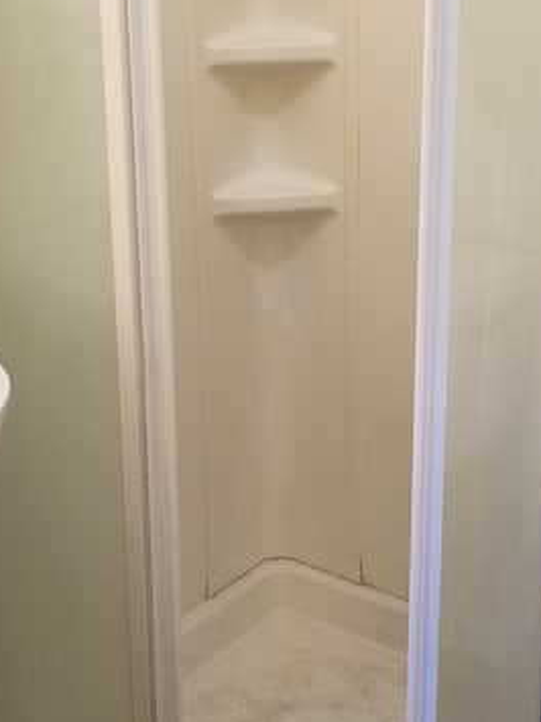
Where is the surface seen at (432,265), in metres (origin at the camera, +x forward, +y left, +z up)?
(1.33, -0.17, 0.10)

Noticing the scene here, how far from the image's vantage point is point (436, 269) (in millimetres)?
1333

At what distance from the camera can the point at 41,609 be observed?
1.87m

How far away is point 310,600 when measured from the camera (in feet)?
8.45

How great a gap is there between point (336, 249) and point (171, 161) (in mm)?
340

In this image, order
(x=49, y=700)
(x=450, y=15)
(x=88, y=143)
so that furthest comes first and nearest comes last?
(x=49, y=700)
(x=88, y=143)
(x=450, y=15)

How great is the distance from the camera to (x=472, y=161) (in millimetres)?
1346

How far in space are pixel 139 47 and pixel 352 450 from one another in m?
1.12

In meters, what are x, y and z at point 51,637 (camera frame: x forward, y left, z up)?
(1.87, 0.30, -0.38)

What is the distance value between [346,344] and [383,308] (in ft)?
0.38

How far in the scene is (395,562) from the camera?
7.99 ft

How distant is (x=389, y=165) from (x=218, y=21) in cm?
38

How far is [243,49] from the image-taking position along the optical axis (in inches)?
84.9

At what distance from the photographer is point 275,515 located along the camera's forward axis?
2.58 metres

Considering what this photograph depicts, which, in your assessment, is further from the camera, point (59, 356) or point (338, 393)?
point (338, 393)

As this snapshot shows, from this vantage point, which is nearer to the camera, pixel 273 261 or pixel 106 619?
pixel 106 619

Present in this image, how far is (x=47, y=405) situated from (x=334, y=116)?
79 cm

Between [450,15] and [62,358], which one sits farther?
[62,358]

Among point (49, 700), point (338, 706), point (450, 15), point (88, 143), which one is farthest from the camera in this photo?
point (338, 706)

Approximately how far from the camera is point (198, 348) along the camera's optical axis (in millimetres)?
2316

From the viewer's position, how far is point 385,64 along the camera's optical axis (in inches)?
83.9

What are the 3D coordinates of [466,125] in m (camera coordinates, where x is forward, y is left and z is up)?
(1.31, -0.20, 0.24)

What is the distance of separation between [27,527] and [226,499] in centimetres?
68
